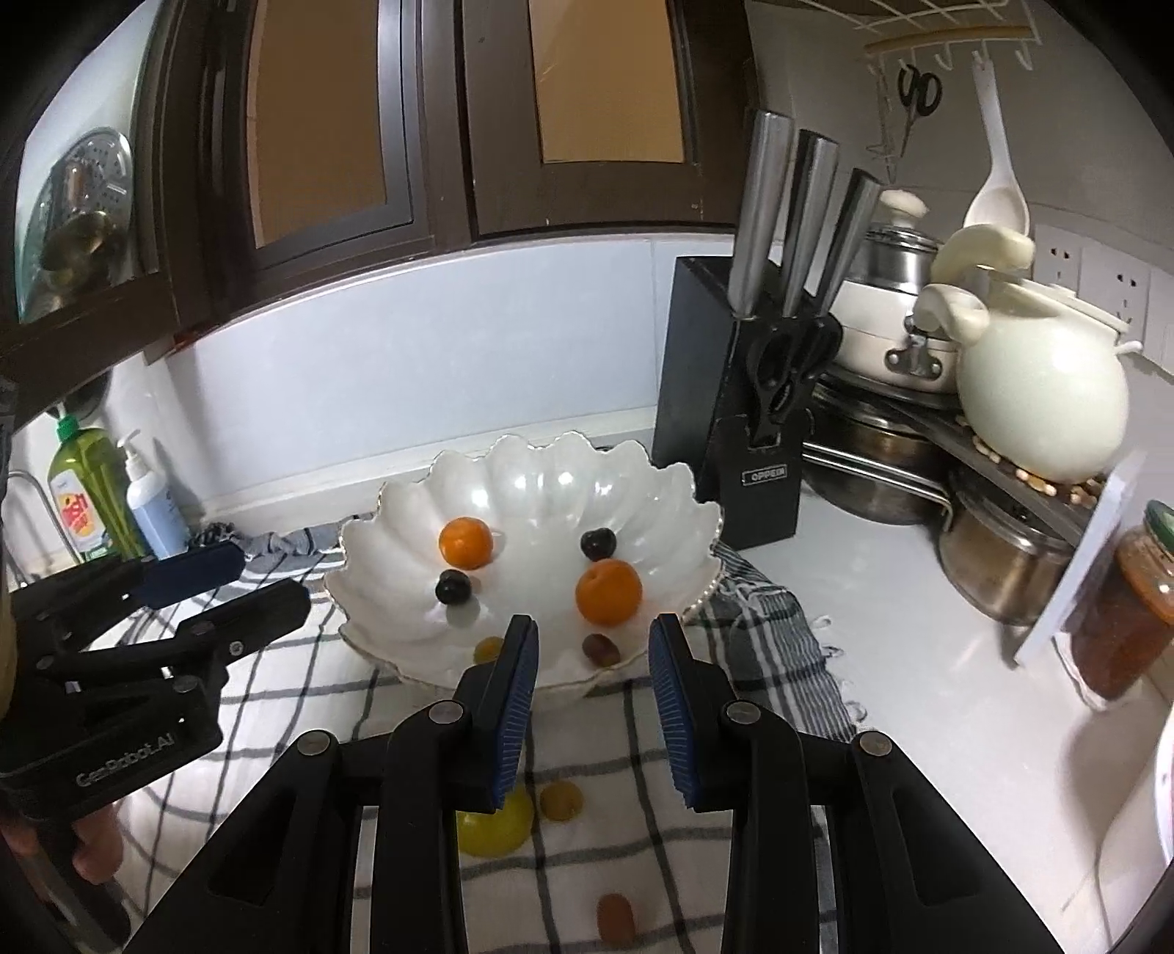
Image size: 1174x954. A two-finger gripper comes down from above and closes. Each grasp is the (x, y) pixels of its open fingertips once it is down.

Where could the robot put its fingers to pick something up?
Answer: [[523, 817], [601, 790]]

